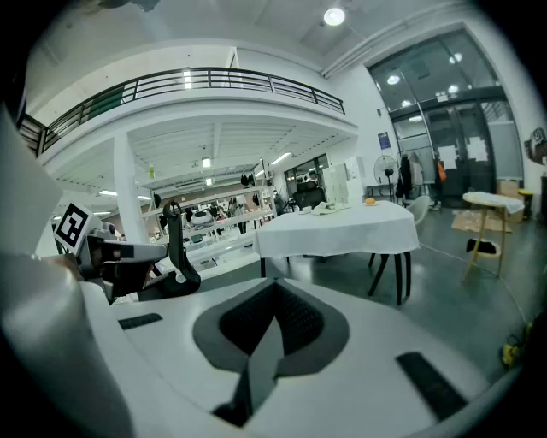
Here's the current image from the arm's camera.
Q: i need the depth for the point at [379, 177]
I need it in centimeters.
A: 290.2 cm.
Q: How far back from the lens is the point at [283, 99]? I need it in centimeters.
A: 183.4 cm.
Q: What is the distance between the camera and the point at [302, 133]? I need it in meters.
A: 3.228 m.
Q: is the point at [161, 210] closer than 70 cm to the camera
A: Nope.
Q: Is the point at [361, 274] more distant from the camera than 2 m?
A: Nope.
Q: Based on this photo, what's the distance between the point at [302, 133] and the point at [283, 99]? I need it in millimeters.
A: 1549 mm.
